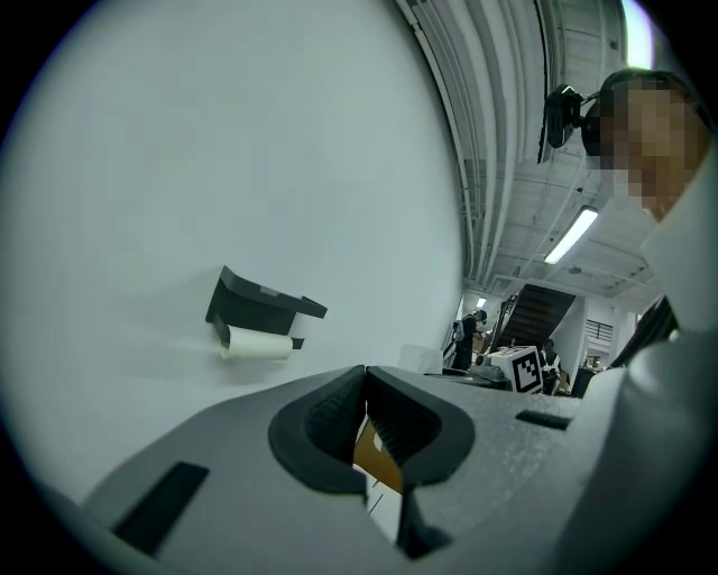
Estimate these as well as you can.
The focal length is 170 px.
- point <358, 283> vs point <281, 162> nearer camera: point <281, 162>
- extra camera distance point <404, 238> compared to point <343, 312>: 209 mm
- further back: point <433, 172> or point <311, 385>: point <433, 172>
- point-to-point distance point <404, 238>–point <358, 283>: 329 mm
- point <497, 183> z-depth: 1312 mm
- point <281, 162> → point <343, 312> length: 394 mm
